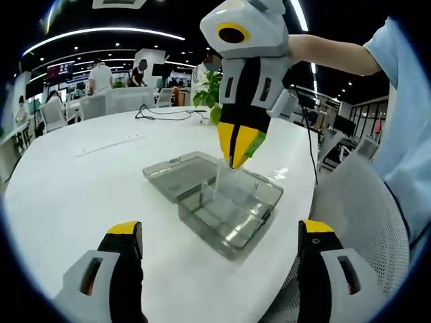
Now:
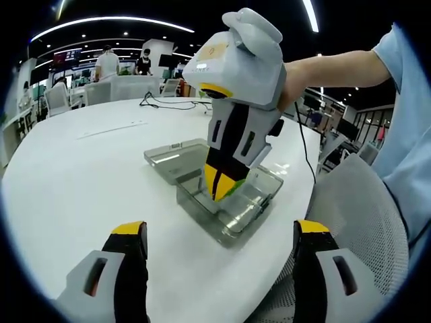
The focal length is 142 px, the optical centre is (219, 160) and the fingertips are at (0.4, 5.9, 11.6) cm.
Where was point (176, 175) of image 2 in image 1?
[176, 193]
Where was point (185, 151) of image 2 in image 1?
[184, 164]
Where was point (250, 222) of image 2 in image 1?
[252, 235]
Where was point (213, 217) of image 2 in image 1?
[216, 232]
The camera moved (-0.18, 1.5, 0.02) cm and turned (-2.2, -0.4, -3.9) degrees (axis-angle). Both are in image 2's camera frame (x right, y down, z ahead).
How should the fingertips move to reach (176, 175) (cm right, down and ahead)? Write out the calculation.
Same point in image 1: (176, 193)
Lens distortion: small
With the camera's turn undone = (176, 193) rotated by (2.2, 0.4, 3.9) degrees = (175, 184)
Parallax in y = 184 - 175 = 9 px, too small to triangulate
Estimated depth ≈ 22.5 cm
Right of the camera ≈ -7.1 cm
Down from the camera ≈ 2.5 cm
From the fingertips = (right, down, depth) - fingertips = (-7.1, 2.5, 22.5) - (0.4, 5.9, 11.6) = (-7.5, -3.4, 10.9) cm
If I closed now, would that point be between the fingertips? no
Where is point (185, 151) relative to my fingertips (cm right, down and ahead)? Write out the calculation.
Same point in image 1: (184, 164)
Lens distortion: small
With the camera's turn undone = (184, 164) rotated by (2.2, 0.4, 3.9) degrees = (185, 156)
Parallax in y = 156 - 151 = 5 px, too small to triangulate
Estimated depth ≈ 31.1 cm
Right of the camera = (x - centre x) × depth / focal length = (185 - 219) × 31.1 / 142 = -7.4 cm
Down from the camera = (y - centre y) × depth / focal length = (151 - 160) × 31.1 / 142 = -2.0 cm
From the fingertips = (right, down, depth) - fingertips = (-7.4, -2.0, 31.1) - (0.4, 5.9, 11.6) = (-7.8, -7.9, 19.5) cm
If I closed now, would that point be between the fingertips? no
